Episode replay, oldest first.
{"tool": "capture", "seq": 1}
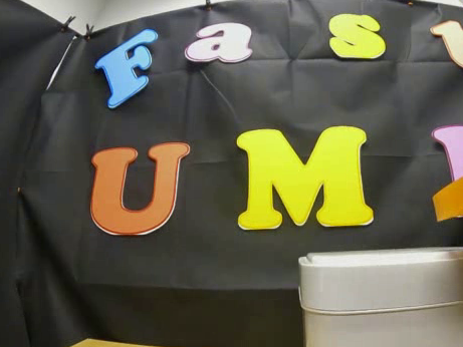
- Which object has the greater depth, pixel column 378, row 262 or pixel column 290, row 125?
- Pixel column 290, row 125 is further away.
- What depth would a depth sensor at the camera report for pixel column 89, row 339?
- 68.2 centimetres.
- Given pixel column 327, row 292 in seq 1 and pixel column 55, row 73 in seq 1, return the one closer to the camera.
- It looks like pixel column 327, row 292 in seq 1 is nearer.
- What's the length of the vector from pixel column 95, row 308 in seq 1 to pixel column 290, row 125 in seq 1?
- approx 77.2 centimetres
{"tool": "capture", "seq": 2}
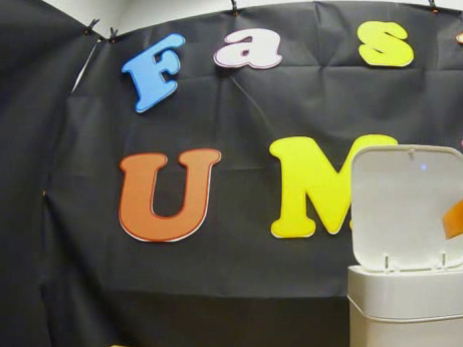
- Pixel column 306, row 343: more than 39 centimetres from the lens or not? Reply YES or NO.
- YES.
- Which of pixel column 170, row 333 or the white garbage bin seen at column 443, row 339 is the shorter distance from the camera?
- The white garbage bin seen at column 443, row 339 is in front.
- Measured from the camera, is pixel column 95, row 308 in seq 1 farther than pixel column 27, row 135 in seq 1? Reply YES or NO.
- NO.
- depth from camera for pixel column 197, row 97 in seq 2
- 97.2 centimetres, roughly.
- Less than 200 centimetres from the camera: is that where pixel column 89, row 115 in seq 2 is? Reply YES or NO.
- YES.
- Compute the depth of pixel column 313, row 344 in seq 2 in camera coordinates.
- About 62.6 centimetres.
